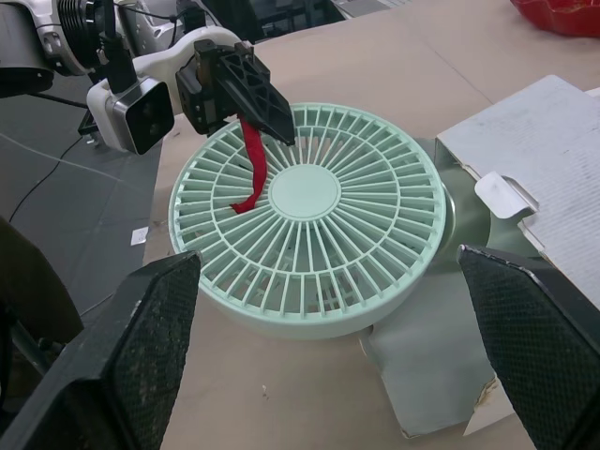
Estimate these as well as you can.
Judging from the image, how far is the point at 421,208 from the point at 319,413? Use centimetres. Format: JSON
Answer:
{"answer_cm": 13.4}
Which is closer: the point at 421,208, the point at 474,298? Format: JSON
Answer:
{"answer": "point at 474,298"}
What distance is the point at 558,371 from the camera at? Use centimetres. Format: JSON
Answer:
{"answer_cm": 6.3}
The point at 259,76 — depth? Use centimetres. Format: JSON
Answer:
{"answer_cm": 23.5}
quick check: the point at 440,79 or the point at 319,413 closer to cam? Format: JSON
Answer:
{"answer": "point at 319,413"}
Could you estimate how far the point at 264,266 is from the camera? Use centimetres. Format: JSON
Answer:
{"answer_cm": 18.9}
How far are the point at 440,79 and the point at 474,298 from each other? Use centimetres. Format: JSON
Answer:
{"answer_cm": 41.9}
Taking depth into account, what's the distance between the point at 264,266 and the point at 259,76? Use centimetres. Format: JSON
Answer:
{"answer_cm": 12.6}
